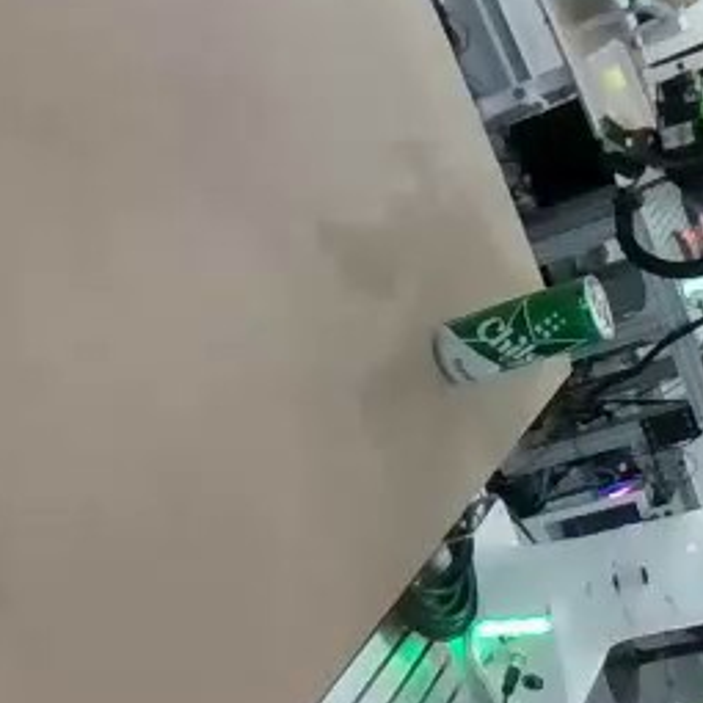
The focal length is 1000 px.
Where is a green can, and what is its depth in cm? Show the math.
Location: (563, 318)
Opposite edges: (436, 358), (607, 304)
Apparent span = sqrt((607 - 436)^2 + (358 - 304)^2) = 179 px
Real span ≈ 14.2 cm
Distance from the camera = focal length * real span / apparent span = 1000 * 14.2 / 179 = 79.3 cm
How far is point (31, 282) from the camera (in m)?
0.431
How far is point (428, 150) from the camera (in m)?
0.871
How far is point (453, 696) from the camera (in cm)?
93.5
